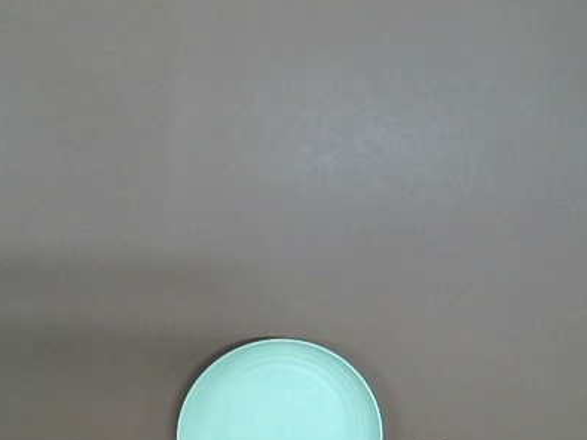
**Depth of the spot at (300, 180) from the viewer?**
62.1 cm

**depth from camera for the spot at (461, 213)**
63.0 cm

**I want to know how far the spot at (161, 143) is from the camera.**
61.2 cm

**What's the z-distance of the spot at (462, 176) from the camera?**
62.8 cm

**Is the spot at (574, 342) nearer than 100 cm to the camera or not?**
yes

